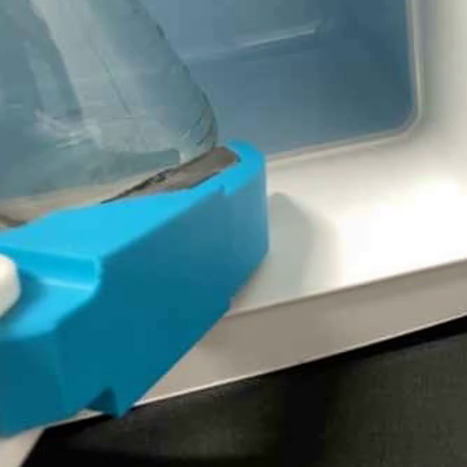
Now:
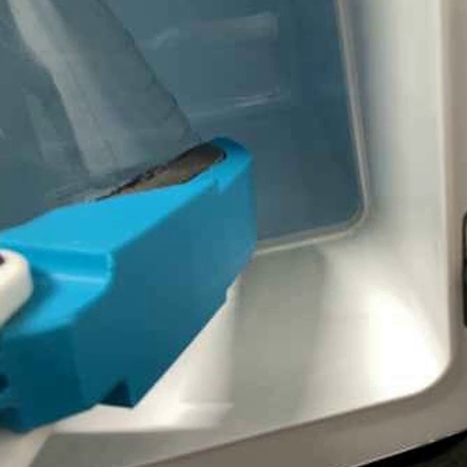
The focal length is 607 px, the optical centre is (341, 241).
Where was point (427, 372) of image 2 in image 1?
out of view
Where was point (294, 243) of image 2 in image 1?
[350, 147]
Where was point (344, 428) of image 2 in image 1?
[414, 287]
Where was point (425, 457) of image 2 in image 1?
out of view
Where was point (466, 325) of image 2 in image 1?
out of view
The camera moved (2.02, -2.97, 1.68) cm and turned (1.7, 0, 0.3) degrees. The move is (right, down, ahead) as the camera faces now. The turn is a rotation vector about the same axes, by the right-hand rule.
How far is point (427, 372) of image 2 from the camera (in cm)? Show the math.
In image 1: out of view, so can't triangulate
Depth: about 15.7 cm
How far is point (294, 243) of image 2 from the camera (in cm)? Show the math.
In image 1: (350, 147)
Lens distortion: small
With the camera's turn undone = (350, 147) rotated by (-1.7, 0, -0.3) degrees = (350, 165)
Shift in y = 165 - 243 = -78 px
Pixels from centre = 165 - 241 = -76 px
Depth = (focal length * move down - pixels from centre * move ahead) / shift = (607 * (-2.97) - (-76) * 1.68) / (-78) = (-1802.79 - (-127.68)) / (-78) = -1675.11 / (-78) = 21.5 cm
